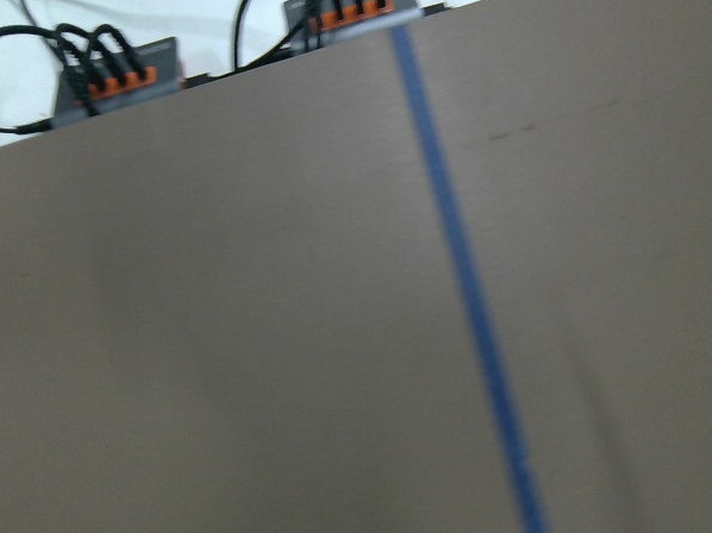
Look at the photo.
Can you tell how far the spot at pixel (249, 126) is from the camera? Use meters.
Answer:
That's 0.29 m.
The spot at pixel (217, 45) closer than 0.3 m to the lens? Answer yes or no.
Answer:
No.
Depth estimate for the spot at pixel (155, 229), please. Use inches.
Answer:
The spot at pixel (155, 229) sits about 11 in away.
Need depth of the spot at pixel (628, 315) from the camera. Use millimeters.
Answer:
The depth is 248 mm.
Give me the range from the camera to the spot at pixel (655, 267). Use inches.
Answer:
I'd estimate 10 in.
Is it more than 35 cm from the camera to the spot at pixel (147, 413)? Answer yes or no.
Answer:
No.
